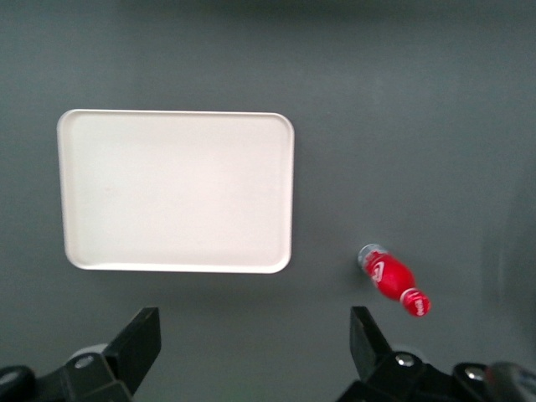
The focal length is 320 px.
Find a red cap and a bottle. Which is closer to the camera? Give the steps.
Red cap: at (415, 301), depth ≈ 36.8 cm
Bottle: at (391, 276), depth ≈ 42.8 cm
Depths: 36.8 < 42.8
Answer: red cap
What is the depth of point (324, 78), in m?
0.52
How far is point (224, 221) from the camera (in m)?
0.55
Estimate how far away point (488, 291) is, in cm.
57.1
